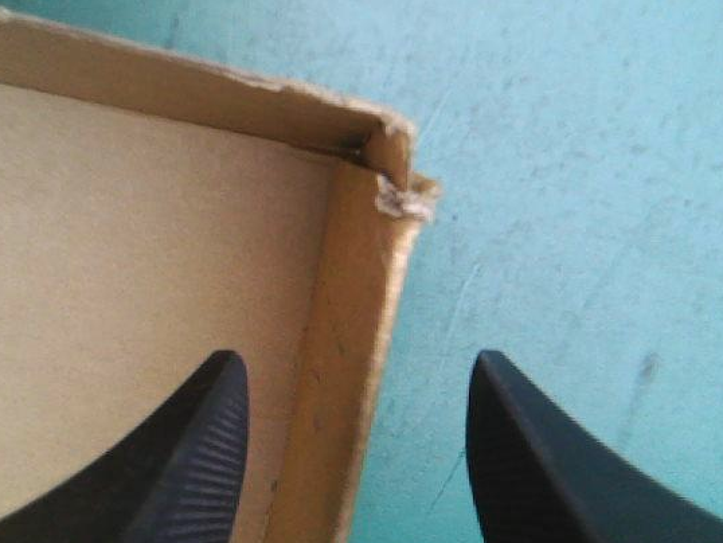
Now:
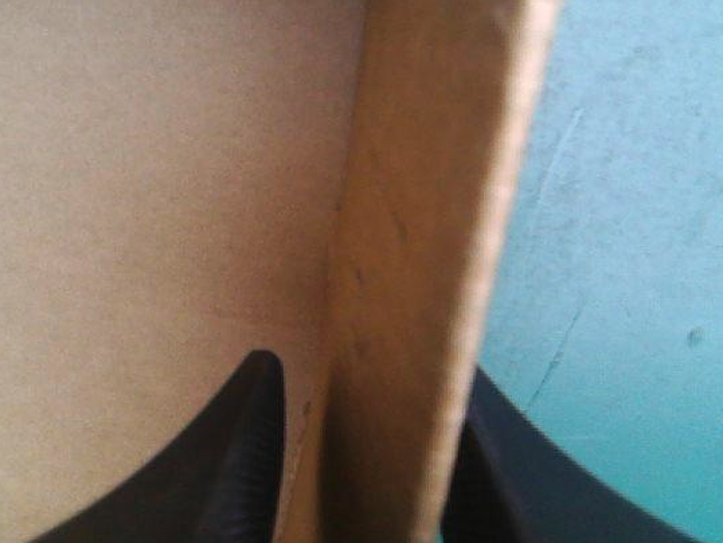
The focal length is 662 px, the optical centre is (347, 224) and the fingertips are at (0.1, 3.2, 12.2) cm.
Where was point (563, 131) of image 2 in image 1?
[466, 278]
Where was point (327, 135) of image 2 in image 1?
[298, 276]
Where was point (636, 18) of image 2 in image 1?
[515, 202]
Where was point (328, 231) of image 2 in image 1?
[298, 345]
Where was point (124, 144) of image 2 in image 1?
[152, 278]
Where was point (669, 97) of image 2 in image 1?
[539, 258]
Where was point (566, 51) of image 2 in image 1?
[467, 223]
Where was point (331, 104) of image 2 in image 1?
[302, 255]
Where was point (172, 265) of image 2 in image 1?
[179, 369]
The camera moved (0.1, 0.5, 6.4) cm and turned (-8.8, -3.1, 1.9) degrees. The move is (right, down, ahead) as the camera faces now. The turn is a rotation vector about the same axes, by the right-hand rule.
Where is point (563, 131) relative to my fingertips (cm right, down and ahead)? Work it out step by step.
In image 1: (466, 278)
Lens distortion: small
Corrected for the turn = (466, 278) rotated by (8.8, 3.1, -1.9) degrees = (503, 172)
Parallax in x = 503 − 563 = -60 px
Pixels from centre = 503 − 347 = 156 px
Depth = (focal length × move right − pixels from centre × move ahead) / parallax = (662 × 0.1 − 156 × 6.4) / (-60) = (66.2 − 998.4) / (-60) = -932.2 / (-60) = 15.5 cm
Right of the camera = (x − centre x) × depth / focal length = (563 − 347) × 15.5 / 662 = 5.1 cm
Down from the camera = (y − centre y) × depth / focal length = (131 − 224) × 15.5 / 662 = -2.2 cm
Offset = (right, down, depth) − fingertips = (5.1, -2.2, 15.5) − (0.1, 3.2, 12.2) = (5.0, -5.4, 3.3) cm
If I closed now, would that point be between the fingertips? no
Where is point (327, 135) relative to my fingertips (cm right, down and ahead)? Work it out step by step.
In image 1: (298, 276)
Lens distortion: small
Corrected for the turn = (298, 276) rotated by (8.8, 3.1, -1.9) degrees = (334, 175)
Parallax in y = 175 − 135 = 40 px
Pixels from centre = 175 − 224 = -49 px
Depth = (focal length × move down − pixels from centre × move ahead) / parallax = (662 × 0.5 − (-49) × 6.4) / 40 = (331 − (-313.6)) / 40 = 644.6 / 40 = 16.1 cm
Right of the camera = (x − centre x) × depth / focal length = (327 − 347) × 16.1 / 662 = -0.5 cm
Down from the camera = (y − centre y) × depth / focal length = (135 − 224) × 16.1 / 662 = -2.2 cm
Offset = (right, down, depth) − fingertips = (-0.5, -2.2, 16.1) − (0.1, 3.2, 12.2) = (-0.6, -5.4, 3.9) cm
If I closed now, would that point be between the fingertips? no
